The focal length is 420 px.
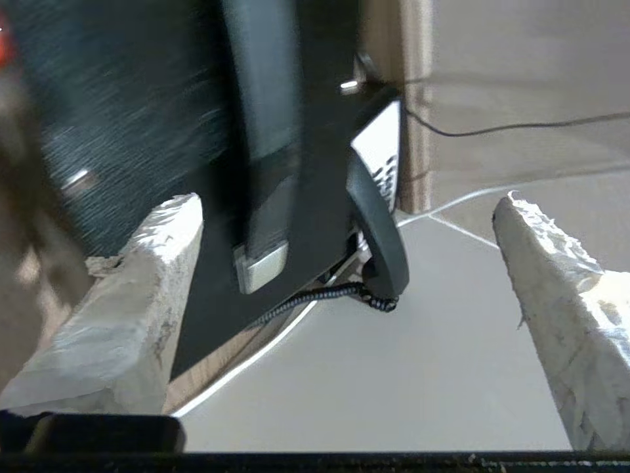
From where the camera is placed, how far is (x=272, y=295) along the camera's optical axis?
0.282 metres

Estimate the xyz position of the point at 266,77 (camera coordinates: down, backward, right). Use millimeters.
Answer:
(-68, -182, -21)

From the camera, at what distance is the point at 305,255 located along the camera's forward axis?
0.287m

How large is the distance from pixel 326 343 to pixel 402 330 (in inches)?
3.73

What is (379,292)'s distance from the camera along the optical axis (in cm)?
50.8

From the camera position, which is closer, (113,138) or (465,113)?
(113,138)

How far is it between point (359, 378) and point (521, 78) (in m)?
0.352

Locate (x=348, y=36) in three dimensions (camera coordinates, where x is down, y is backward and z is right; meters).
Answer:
(-0.105, -0.221, 0.017)

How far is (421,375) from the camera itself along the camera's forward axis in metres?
0.476

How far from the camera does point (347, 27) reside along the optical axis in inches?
8.56

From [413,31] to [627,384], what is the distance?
0.411 meters

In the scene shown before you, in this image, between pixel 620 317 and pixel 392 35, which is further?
pixel 392 35

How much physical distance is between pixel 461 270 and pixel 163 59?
1.520 ft

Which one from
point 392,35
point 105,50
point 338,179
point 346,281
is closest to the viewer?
point 105,50

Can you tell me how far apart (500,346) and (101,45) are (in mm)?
473

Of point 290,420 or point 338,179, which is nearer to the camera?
point 338,179

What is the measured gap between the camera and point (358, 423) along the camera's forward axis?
1.510ft

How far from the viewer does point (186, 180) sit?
196mm

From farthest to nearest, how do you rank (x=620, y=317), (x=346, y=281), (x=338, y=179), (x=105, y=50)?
(x=346, y=281) > (x=338, y=179) > (x=105, y=50) > (x=620, y=317)

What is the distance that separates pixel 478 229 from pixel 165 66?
1.562 ft

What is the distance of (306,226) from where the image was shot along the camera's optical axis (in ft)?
0.887

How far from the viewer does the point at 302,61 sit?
205mm

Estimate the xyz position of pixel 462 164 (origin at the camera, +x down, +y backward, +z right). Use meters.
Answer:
(-0.084, -0.494, 0.172)
